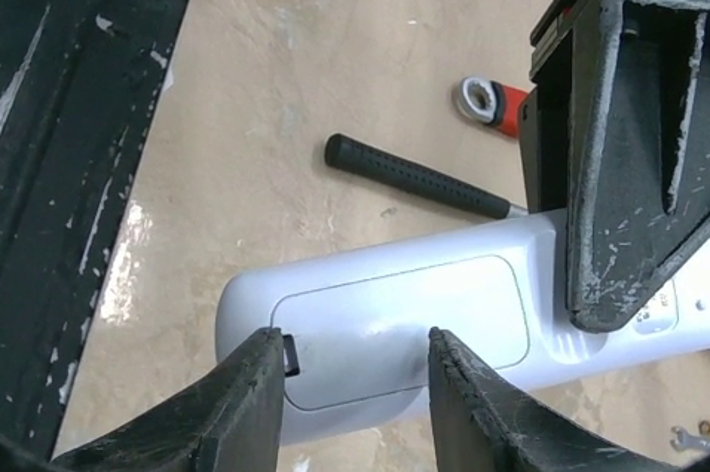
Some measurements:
forward distance from fingertips along the gripper's pointing direction to the black handle	19.3 cm
end effector lateral offset to the black handle	left 0.6 cm
